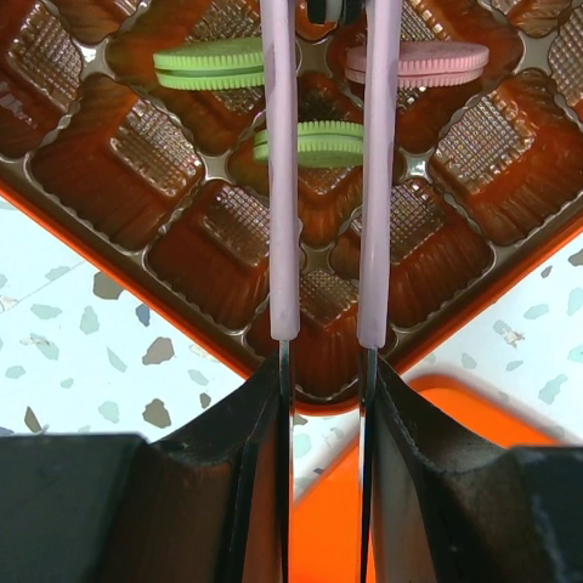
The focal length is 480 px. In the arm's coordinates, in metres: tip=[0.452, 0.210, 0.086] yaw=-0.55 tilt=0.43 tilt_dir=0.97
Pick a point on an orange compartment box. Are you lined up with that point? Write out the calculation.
Orange compartment box: at (140, 170)
Where the gripper would land: (324, 277)
Offset right in the image ≈ -0.073 m
Offset up in the image ≈ 0.045 m
Image right, in the arm's axes = (cos(yaw), sin(yaw)) = (cos(-0.55), sin(-0.55)) = (0.853, -0.523)
Image up, in the arm's axes = (-sin(yaw), cos(yaw)) = (0.523, 0.853)
Move = offset right × image right + offset up × image up = -0.073 × (0.853, -0.523) + 0.045 × (0.523, 0.853) = (-0.039, 0.077) m
New position = tip + move = (0.452, 0.210) + (-0.039, 0.077) = (0.413, 0.287) m
Distance to move = √((-0.039)² + 0.077²) = 0.086 m
Lined up (within 0.02 m)? 0.086 ≥ 0.02, so no
